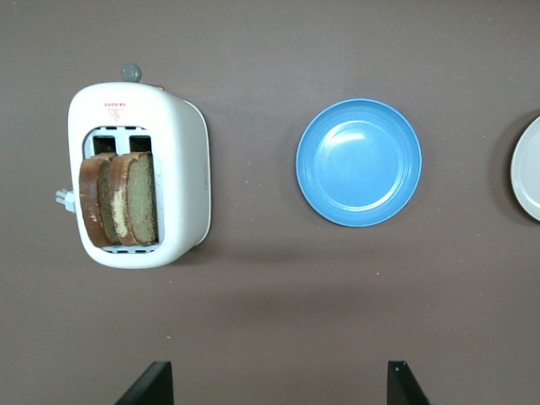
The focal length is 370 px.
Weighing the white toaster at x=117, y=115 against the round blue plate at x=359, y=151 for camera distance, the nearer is the white toaster.
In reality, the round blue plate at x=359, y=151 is 0.20 m wide.
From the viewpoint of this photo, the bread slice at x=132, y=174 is 0.39 m away.
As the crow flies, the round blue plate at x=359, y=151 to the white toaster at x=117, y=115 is 0.35 m.
